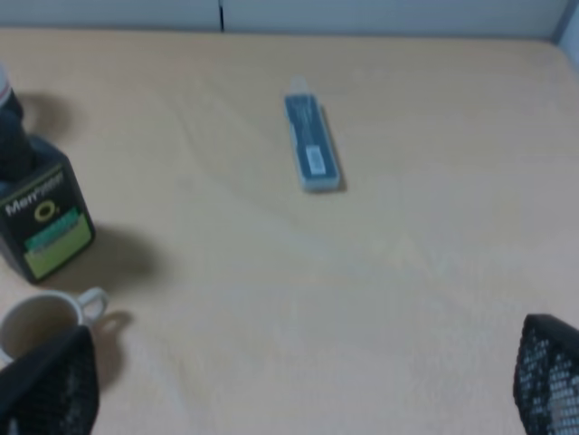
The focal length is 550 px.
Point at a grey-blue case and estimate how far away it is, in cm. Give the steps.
Location: (312, 145)
Opposite edges: (294, 146), (328, 137)
Size in pixels = √((328 - 294)² + (146 - 137)²) = 35 px
Actual size ≈ 3.5 cm
Depth = focal length × actual size / size in pixels = 550 × 3.5 / 35 = 55.0 cm
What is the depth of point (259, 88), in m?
0.587
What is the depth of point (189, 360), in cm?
39.0
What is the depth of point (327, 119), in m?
0.562
